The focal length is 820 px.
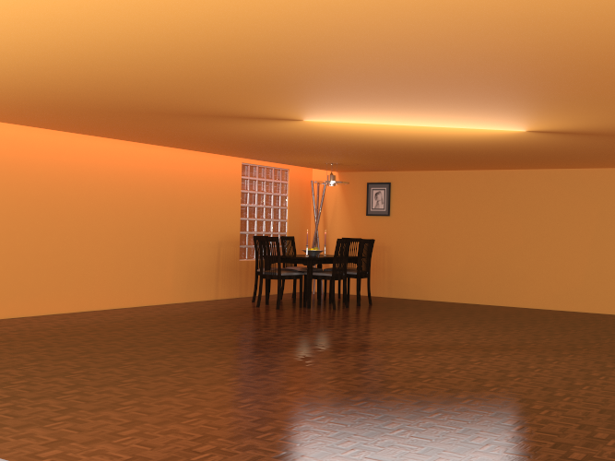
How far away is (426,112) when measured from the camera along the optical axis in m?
5.57

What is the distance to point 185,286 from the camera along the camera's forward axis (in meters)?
9.54

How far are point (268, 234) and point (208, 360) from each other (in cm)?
558

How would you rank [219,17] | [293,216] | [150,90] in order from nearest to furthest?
[219,17] → [150,90] → [293,216]

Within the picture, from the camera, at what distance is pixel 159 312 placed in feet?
27.6

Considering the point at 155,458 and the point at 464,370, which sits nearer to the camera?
the point at 155,458

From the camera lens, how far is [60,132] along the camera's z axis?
7955mm

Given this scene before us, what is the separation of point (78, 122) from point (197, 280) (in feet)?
11.1

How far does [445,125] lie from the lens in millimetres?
6256

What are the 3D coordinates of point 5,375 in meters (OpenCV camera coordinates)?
(-1.74, 0.84, 4.71)

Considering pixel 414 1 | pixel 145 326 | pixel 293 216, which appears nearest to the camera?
pixel 414 1

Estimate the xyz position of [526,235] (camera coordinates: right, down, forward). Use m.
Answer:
(2.72, 0.06, 10.09)

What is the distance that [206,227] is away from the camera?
9.82m

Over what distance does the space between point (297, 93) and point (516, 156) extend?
414cm

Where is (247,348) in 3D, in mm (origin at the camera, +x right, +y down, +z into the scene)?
(-444, 873, 6054)

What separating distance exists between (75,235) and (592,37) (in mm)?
5960

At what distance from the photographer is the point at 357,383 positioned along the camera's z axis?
477 cm

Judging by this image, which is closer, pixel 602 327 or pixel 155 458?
pixel 155 458

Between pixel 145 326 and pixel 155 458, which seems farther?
pixel 145 326

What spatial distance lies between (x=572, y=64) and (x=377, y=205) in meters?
7.32

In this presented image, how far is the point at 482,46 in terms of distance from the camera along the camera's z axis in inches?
141

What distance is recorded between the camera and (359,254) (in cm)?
971

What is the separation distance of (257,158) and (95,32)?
609cm
